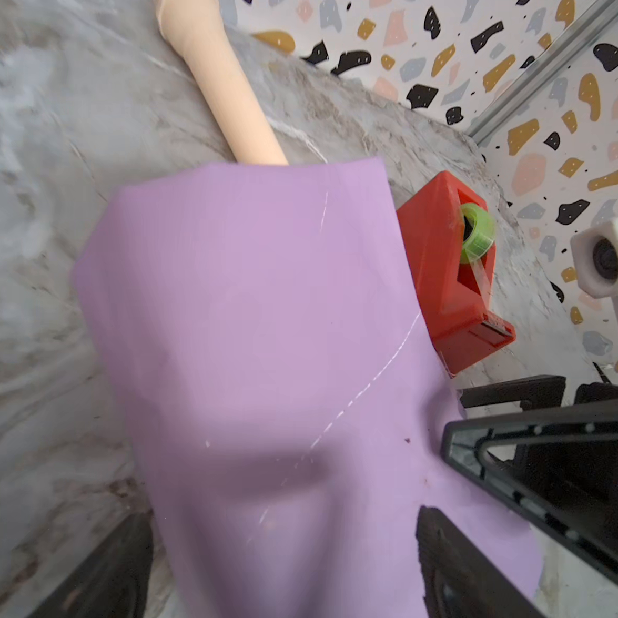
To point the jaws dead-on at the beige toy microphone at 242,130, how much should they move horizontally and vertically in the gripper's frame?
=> 2.8 centimetres to the left, 9.6 centimetres up
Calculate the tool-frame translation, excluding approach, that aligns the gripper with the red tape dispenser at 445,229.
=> 13.2 centimetres to the right, 3.1 centimetres up
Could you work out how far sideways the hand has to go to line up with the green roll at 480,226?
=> 15.6 centimetres to the right
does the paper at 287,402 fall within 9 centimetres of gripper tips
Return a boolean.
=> true
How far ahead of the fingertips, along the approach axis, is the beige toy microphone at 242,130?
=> 22.4 centimetres
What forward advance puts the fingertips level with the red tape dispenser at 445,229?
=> 22.5 centimetres
